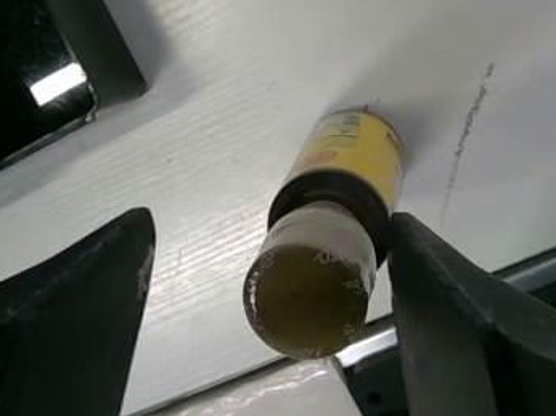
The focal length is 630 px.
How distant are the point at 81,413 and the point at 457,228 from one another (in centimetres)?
21.5

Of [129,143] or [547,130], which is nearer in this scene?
[547,130]

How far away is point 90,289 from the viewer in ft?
0.346

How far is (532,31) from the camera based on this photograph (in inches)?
9.98

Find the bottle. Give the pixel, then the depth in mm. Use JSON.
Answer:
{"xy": [330, 225], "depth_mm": 154}

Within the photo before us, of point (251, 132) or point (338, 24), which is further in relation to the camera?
point (251, 132)

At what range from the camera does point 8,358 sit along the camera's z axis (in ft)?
0.253

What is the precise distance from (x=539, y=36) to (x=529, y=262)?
10.0 centimetres

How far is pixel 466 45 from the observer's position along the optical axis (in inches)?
10.25

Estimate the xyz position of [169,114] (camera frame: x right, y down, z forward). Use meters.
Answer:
(-0.051, -0.044, 0.294)

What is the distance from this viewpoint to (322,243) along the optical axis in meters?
0.145

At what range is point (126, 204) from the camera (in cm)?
31.3

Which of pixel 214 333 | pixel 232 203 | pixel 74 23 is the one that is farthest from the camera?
pixel 214 333

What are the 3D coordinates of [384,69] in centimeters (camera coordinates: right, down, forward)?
(4.6, -6.0, 27.0)

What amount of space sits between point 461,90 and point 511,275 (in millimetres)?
87

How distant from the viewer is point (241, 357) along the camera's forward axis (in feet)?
1.073

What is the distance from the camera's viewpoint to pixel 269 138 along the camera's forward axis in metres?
0.289

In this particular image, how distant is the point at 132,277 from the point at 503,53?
19.5cm
